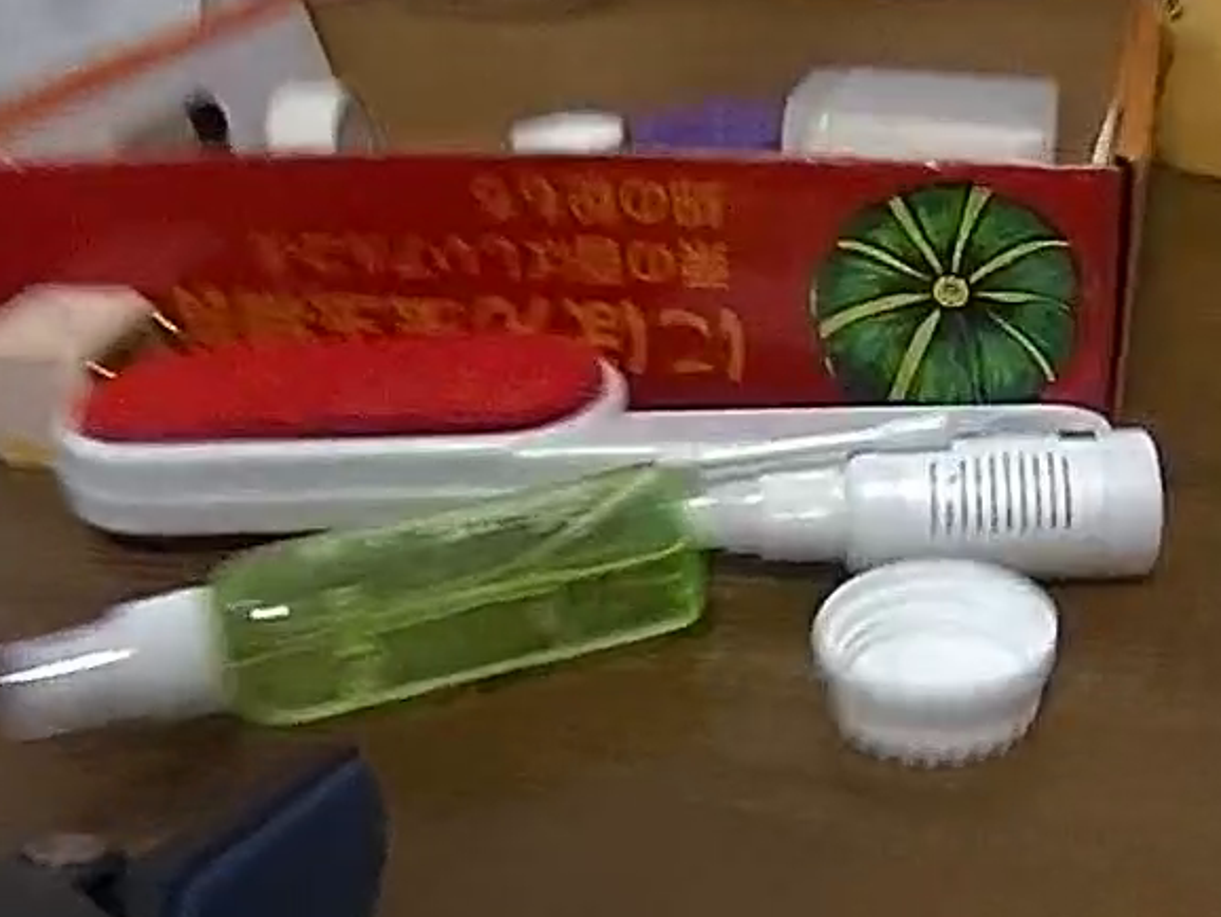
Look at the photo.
### Which side, right or left, should the arm veer to deliberately nudge the white cap seen at (x=936, y=658)?
right

### If someone behind the camera can't find the white cap seen at (x=936, y=658), should I say check to the right or left of the pale cube seen at (x=49, y=351)?
right

### Seen from the camera, which direction should I sweep my arm to get from the pale cube seen at (x=49, y=351) over to the green spray bottle seen at (x=440, y=615): left or right?
right

### If you ran np.flipud on the photo, which side would the white tube appear on, left or right?
right

### After mirroring the image top-to-bottom, which would appear higher, the white tube or the white cap seen at (x=936, y=658)?
the white cap

### After mirroring the image left-to-right, would the white tube sit to the left or right of the green spray bottle seen at (x=440, y=615)?
left

